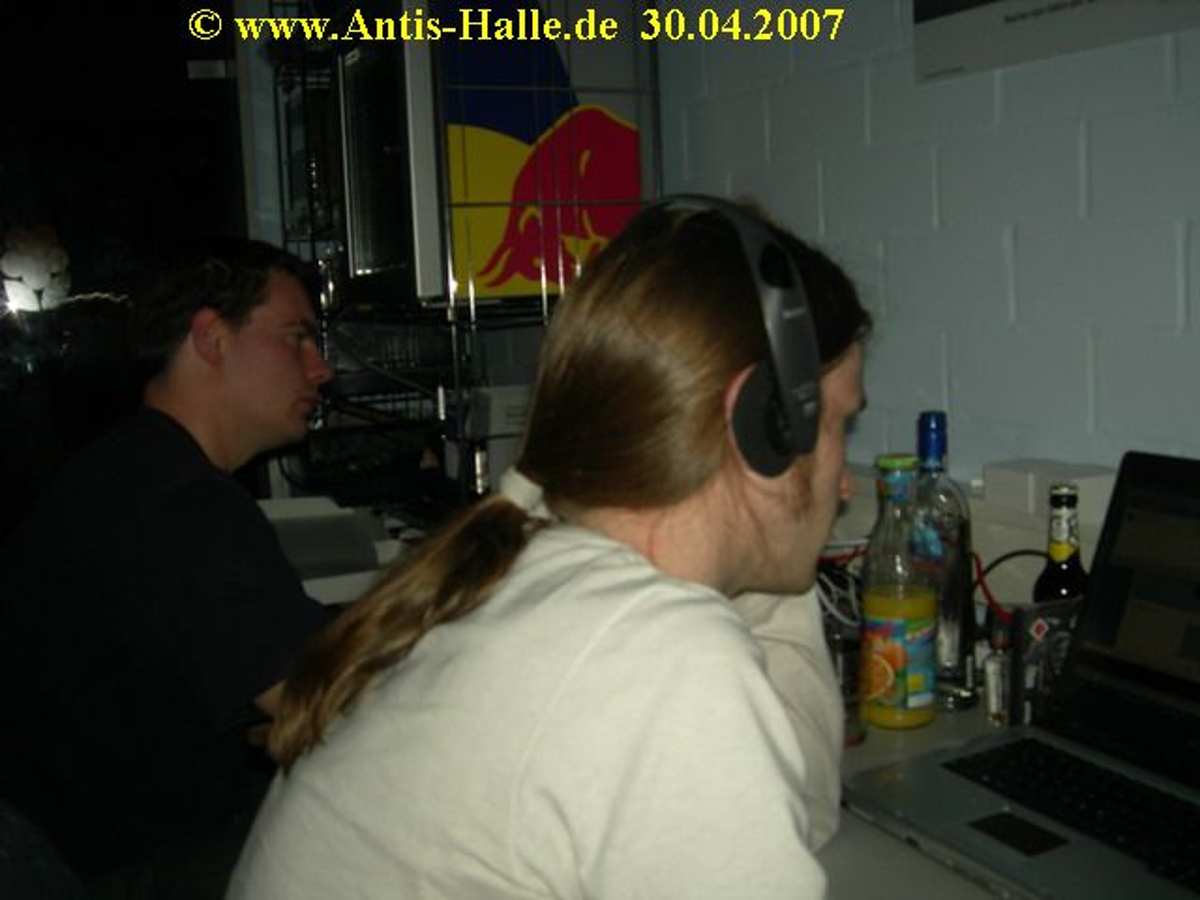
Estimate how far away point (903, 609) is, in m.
1.289
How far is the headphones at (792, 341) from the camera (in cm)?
79.2
